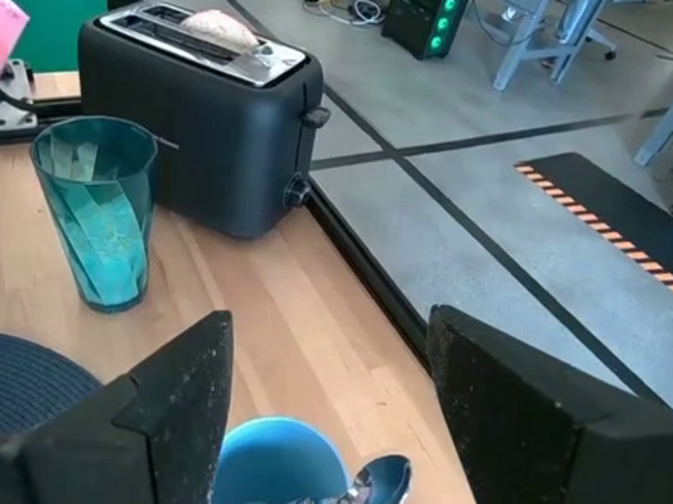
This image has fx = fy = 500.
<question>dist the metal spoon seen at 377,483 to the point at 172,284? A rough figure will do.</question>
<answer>1 ft</answer>
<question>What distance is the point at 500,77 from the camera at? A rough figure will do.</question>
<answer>10 ft</answer>
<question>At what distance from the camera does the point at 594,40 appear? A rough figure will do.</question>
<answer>14 ft</answer>
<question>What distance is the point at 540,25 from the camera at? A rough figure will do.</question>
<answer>11 ft</answer>
